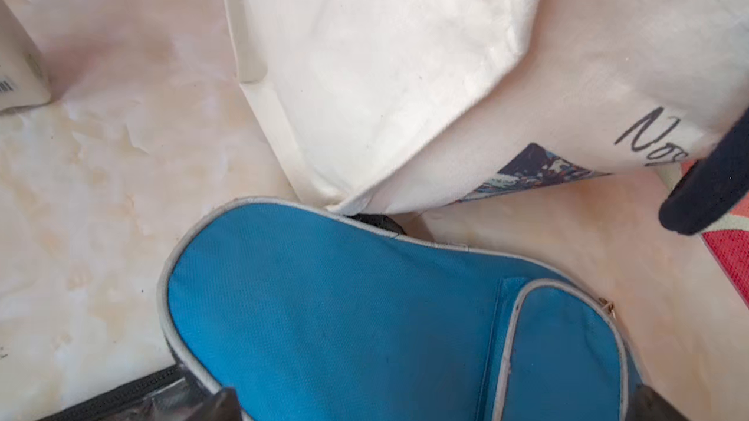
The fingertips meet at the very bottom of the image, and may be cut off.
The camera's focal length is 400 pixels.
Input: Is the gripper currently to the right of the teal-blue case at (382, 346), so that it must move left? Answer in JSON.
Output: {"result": true}
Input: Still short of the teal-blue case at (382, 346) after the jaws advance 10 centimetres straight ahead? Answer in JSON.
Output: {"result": false}
